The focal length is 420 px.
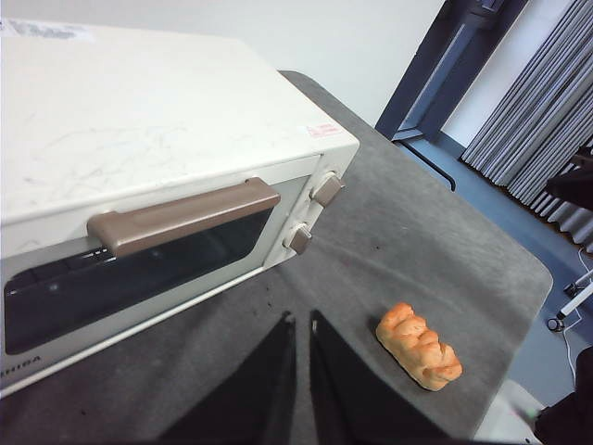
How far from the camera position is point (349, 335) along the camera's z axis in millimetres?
506

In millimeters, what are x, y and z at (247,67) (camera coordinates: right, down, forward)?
(-58, -161, 436)

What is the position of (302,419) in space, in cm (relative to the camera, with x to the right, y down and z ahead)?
(-0.1, 18.7, 40.2)

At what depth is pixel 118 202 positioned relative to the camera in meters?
0.24

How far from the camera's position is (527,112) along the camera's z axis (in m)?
2.86

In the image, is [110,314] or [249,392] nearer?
[249,392]

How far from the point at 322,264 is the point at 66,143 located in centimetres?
38.4

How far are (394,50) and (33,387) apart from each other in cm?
137.7

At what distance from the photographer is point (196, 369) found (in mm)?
393

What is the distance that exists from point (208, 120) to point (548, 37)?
3057 mm

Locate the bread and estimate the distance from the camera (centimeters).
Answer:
(419, 345), 47.7 centimeters

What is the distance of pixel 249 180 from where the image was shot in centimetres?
31.5

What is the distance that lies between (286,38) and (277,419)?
102.1cm

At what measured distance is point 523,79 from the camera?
282.0 cm

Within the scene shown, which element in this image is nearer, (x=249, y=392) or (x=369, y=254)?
(x=249, y=392)

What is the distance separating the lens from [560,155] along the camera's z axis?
281.0 centimetres

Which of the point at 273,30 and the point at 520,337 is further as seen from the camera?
the point at 273,30

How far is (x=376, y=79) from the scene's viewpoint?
144.9 cm
